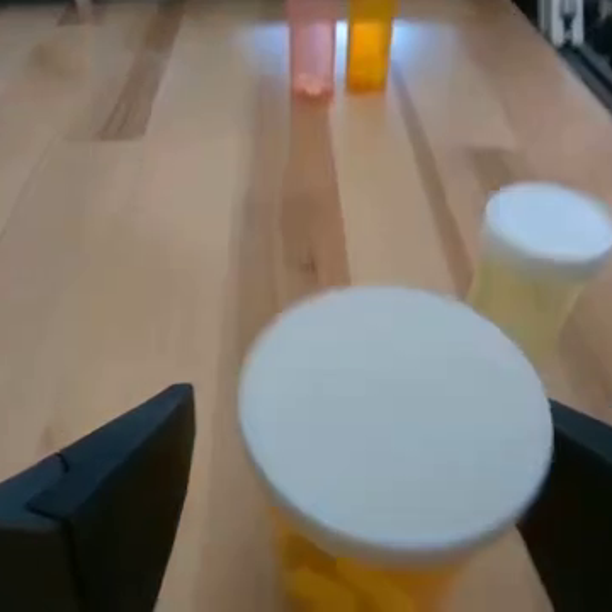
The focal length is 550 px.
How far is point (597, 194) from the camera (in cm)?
22.3
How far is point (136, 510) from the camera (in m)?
0.08
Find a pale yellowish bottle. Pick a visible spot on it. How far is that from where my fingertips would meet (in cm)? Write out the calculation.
Where the fingertips would meet: pixel (339, 407), depth ≈ 11.0 cm
Pale yellowish bottle: pixel (548, 226), depth ≈ 11.2 cm
Ahead = object depth - fingertip depth = 11.2 - 11.0 = 0.2 cm
Right of the fingertips ≈ 4.3 cm
Down from the fingertips ≈ -3.6 cm
Total distance = √(ahead² + right² + down²) = √(0.2² + 4.3² + (-3.6)²) = 5.6 cm
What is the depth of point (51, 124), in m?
0.27
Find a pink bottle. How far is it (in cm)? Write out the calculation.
Pixel: (313, 82)
Edges: (289, 50), (334, 50)
Apparent span = 334 - 289 = 45 px
Physical span ≈ 2.2 cm
Distance = focal length · physical span / apparent span = 550 · 2.2 / 45 = 26.9 cm
